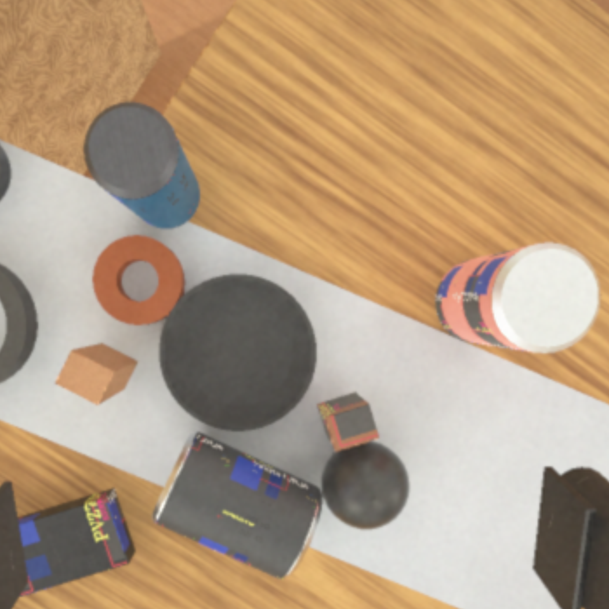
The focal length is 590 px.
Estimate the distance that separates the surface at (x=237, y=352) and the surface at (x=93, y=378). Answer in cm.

around 12.0 centimetres

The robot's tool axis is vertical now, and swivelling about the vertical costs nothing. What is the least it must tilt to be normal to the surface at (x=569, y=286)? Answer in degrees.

around 0°

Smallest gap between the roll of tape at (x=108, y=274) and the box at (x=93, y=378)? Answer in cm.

around 2.4 centimetres

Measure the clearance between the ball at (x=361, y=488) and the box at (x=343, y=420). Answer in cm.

around 0.5 centimetres

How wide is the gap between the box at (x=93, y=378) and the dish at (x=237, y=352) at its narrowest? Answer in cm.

around 2.0 centimetres

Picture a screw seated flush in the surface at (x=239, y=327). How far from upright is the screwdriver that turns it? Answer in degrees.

around 0°

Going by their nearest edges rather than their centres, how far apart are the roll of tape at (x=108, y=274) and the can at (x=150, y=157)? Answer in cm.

around 1.0 centimetres

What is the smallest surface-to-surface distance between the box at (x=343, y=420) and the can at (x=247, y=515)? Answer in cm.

around 3.4 centimetres

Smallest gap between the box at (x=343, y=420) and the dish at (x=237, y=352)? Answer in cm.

around 1.5 centimetres

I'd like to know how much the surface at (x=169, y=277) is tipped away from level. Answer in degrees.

around 0°

